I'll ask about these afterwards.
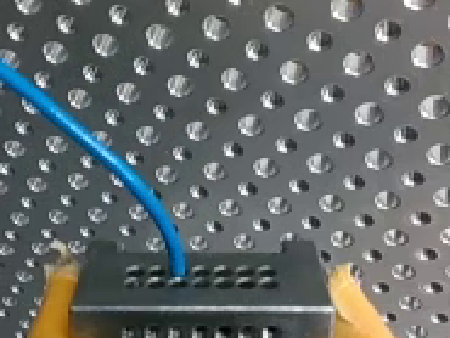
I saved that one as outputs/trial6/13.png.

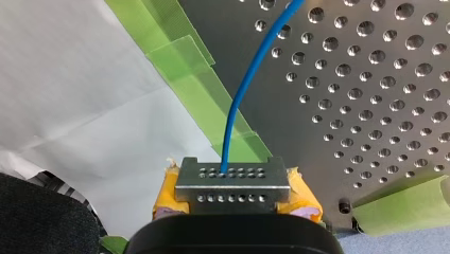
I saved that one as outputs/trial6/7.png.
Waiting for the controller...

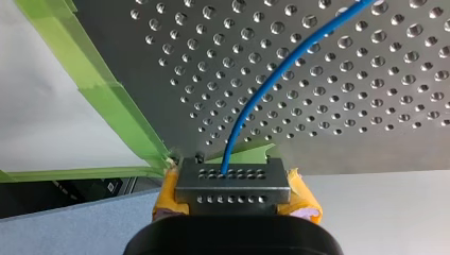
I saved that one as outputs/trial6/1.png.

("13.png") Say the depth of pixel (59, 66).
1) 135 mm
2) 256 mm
2
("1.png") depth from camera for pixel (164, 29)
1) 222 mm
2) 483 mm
1
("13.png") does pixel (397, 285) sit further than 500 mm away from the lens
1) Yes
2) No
2
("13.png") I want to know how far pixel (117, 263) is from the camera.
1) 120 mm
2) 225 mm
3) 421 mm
1
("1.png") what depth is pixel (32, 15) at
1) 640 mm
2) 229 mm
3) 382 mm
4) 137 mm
2
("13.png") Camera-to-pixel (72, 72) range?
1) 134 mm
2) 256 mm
2
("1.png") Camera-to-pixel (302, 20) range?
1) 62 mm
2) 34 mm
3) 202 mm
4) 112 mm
3
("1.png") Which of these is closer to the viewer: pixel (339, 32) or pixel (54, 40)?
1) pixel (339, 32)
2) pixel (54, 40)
1
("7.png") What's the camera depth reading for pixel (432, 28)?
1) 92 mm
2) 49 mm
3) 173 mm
3
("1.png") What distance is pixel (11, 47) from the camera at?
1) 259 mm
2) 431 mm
1
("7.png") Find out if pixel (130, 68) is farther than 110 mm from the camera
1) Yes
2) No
1
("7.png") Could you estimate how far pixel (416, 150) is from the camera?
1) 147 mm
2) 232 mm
2
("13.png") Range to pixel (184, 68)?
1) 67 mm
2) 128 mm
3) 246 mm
3
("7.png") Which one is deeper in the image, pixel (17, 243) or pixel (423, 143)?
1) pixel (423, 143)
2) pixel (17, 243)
2
